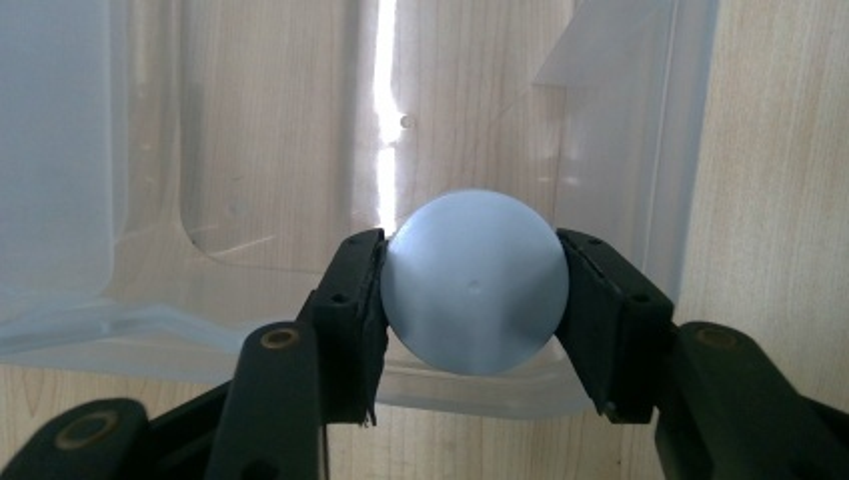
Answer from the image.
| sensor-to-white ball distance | 0.090 metres |
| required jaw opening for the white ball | 0.039 metres |
